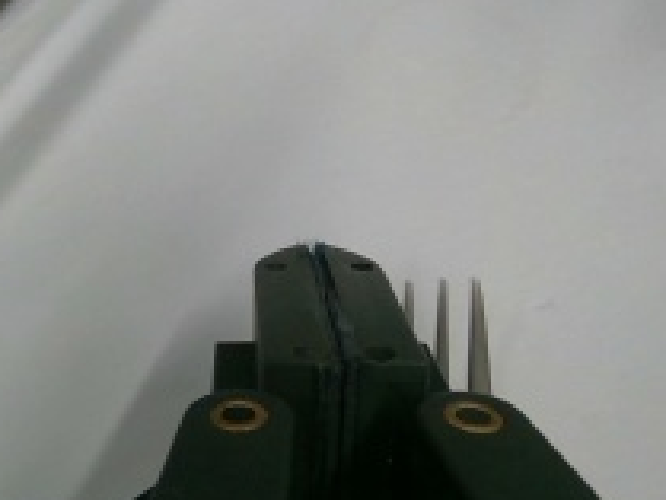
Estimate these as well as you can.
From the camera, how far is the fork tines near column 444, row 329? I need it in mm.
132 mm
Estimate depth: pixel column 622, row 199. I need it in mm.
150 mm
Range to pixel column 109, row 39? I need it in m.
0.155 m
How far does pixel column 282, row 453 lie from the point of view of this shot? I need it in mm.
64 mm
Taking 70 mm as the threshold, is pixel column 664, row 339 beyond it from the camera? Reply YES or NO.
YES
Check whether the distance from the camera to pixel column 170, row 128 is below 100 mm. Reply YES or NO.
NO
